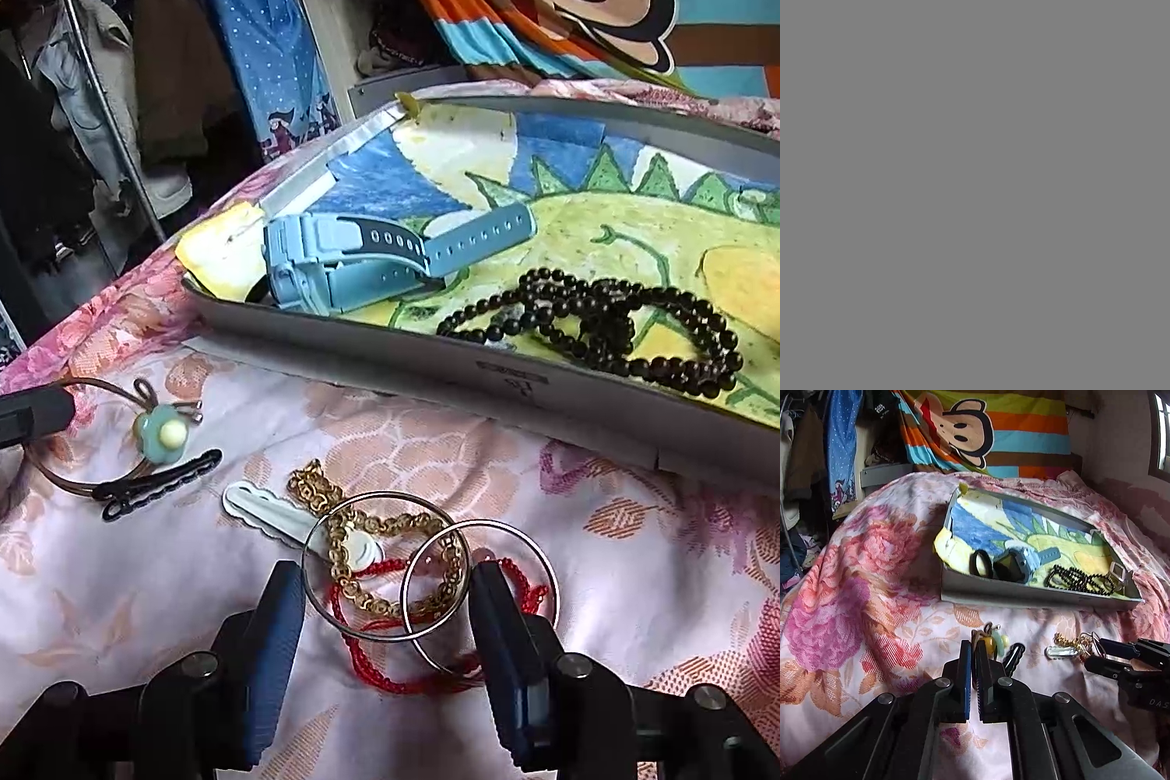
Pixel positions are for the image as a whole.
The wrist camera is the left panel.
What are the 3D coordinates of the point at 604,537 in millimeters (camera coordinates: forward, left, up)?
(126, -64, -42)

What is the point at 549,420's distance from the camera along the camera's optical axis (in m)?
0.153

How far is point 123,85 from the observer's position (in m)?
0.756

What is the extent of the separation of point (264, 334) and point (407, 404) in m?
0.079

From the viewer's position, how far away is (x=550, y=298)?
0.184 meters

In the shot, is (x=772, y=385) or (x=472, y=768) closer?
(x=472, y=768)

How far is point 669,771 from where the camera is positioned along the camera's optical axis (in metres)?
0.048

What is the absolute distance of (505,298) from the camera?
19.3 cm

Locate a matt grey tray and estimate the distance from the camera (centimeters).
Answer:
[534,387], 14.3 centimeters

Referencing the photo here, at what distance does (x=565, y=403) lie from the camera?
143 mm

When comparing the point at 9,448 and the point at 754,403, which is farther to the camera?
the point at 9,448

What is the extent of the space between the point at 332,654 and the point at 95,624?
0.089m

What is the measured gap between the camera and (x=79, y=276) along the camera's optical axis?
1078 millimetres

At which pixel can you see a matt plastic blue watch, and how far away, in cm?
[347,263], 18.6 cm

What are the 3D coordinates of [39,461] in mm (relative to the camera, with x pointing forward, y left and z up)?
(173, 160, -27)

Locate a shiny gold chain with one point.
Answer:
(378, 543)

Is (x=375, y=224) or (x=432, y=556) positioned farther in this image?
(x=375, y=224)

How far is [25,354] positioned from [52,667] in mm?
271

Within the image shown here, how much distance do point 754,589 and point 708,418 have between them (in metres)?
0.055

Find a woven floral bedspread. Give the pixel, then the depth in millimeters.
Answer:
(768, 628), 93 millimeters

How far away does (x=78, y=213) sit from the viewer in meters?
0.777
